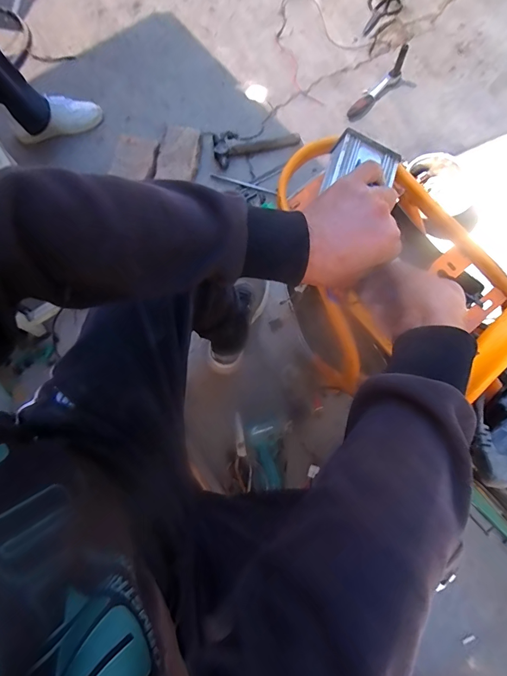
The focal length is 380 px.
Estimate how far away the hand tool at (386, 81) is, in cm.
113.8
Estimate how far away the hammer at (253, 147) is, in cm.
111.9
